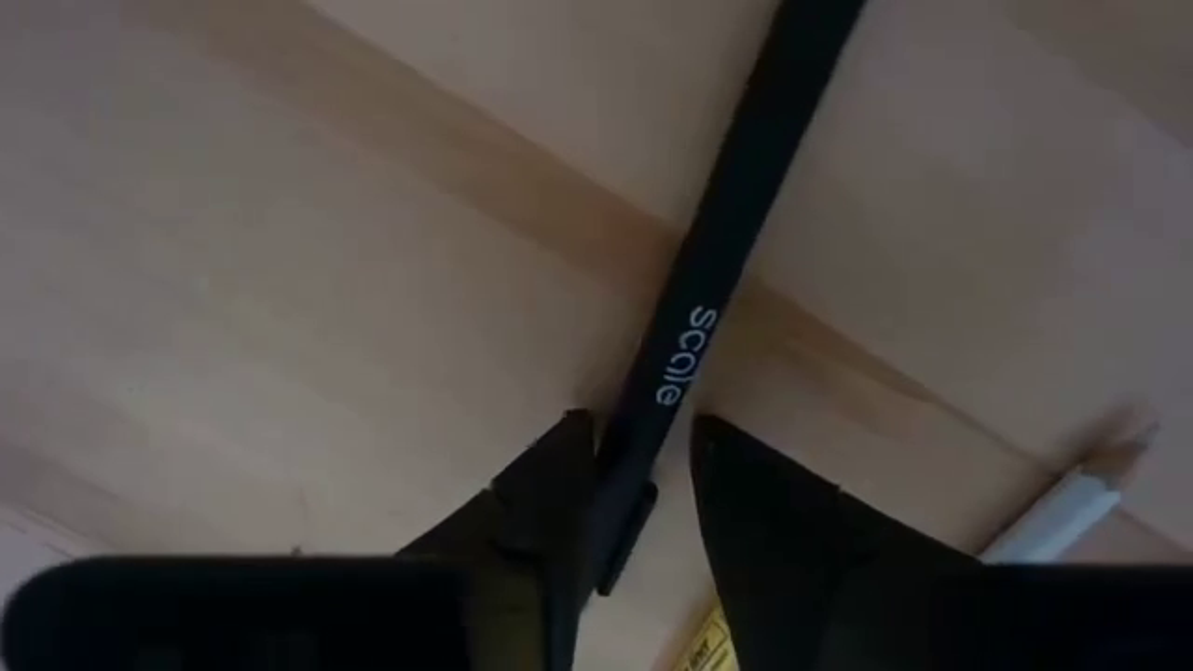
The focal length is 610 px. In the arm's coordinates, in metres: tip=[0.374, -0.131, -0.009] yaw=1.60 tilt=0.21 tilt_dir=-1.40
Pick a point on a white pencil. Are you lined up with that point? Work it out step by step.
White pencil: at (1078, 502)
Where the gripper would land: (656, 446)
Gap right in the picture: about 0.073 m
Gap up in the picture: about -0.006 m
Picture right, in the arm's axes = (cos(yaw), sin(yaw)) = (cos(1.60), sin(1.60)) = (-0.029, 1.000)
Picture up, in the arm's axes = (-sin(yaw), cos(yaw)) = (-1.000, -0.029)
Move = gap right * picture right + gap up * picture up = 0.073 * (-0.029, 1.000) + (-0.006) * (-1.000, -0.029) = (0.004, 0.073) m
Goal = tip + move = (0.374, -0.131) + (0.004, 0.073) = (0.378, -0.058) m
Length of the move = sqrt(0.004^2 + 0.073^2) = 0.073 m
Lined up (within 0.02 m)? 0.073 >= 0.02, so no
